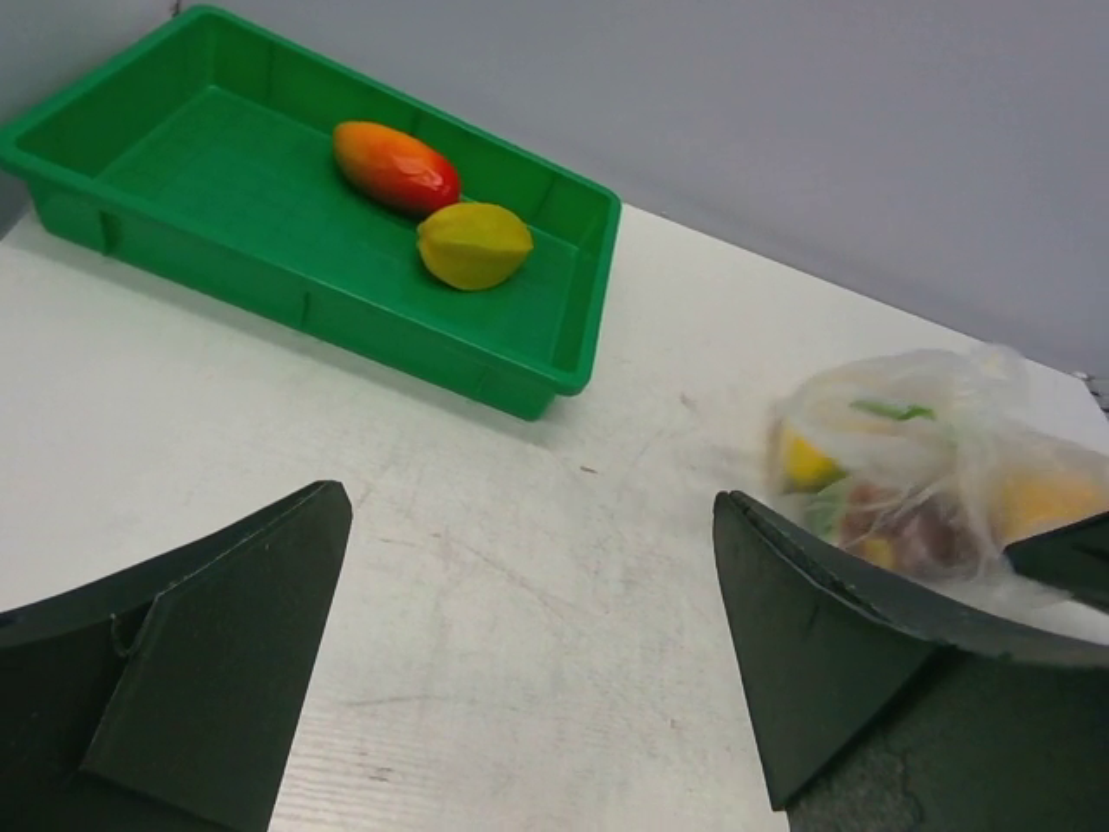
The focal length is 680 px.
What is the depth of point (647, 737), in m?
0.379
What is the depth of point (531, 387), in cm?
44.4
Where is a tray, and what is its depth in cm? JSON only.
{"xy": [182, 163], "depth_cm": 50.0}
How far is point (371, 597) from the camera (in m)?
0.367
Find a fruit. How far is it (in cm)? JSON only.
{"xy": [387, 163], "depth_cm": 51.9}
